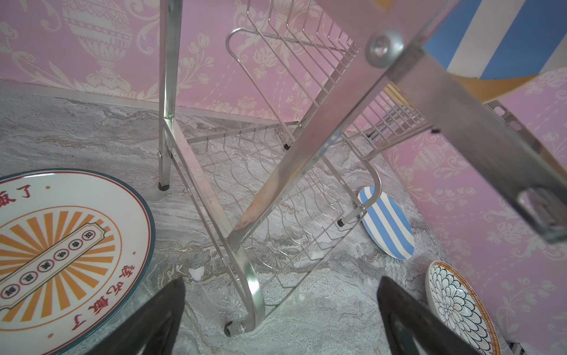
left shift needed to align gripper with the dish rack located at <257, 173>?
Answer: Yes
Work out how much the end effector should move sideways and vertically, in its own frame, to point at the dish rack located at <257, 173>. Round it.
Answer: 0.05m to the left, 0.11m down
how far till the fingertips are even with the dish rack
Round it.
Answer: 0.34m
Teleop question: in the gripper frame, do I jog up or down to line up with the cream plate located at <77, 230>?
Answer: Down
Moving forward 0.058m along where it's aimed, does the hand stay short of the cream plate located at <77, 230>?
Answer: Yes
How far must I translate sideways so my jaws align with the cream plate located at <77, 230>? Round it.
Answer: 0.26m to the left
